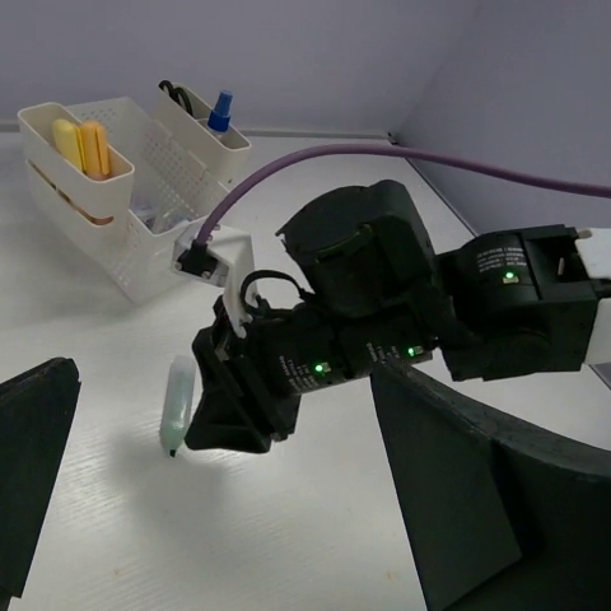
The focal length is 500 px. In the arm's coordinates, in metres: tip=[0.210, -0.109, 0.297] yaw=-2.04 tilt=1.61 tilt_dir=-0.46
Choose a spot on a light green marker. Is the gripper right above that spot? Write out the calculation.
Light green marker: pixel (176, 420)
Going straight down, the gripper lands at: (107, 587)
Gap right in the picture ≈ 0.037 m
Gap up in the picture ≈ 0.134 m
Picture right, in the arm's axes = (cos(yaw), sin(yaw)) = (cos(-2.04), sin(-2.04)) = (-0.452, -0.892)
Picture up, in the arm's axes = (-sin(yaw), cos(yaw)) = (0.892, -0.452)
Move = gap right × picture right + gap up × picture up = 0.037 × (-0.452, -0.892) + 0.134 × (0.892, -0.452) = (0.103, -0.094) m
Goal = tip + move = (0.210, -0.109) + (0.103, -0.094) = (0.313, -0.203) m
Distance to move = √(0.103² + (-0.094)²) = 0.139 m
Lined up (within 0.02 m)? 0.139 ≥ 0.02, so no
